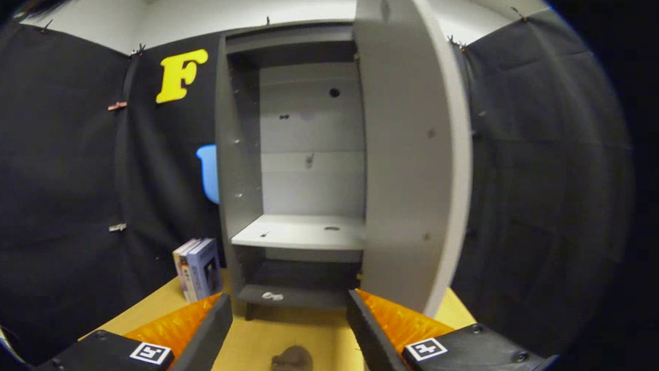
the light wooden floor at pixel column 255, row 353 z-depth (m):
0.45
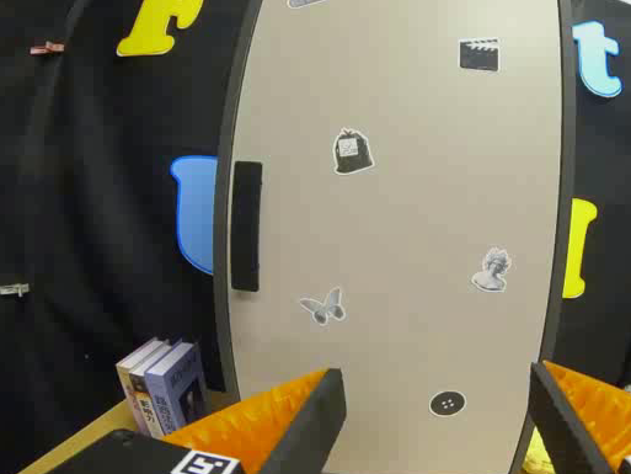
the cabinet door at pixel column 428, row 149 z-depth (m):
0.38
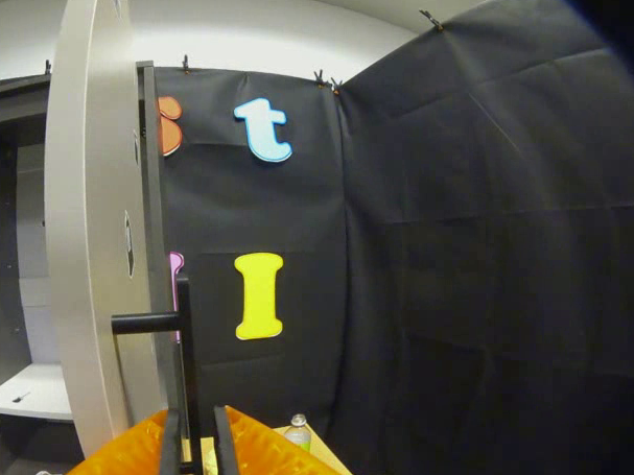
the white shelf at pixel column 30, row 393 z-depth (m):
0.39
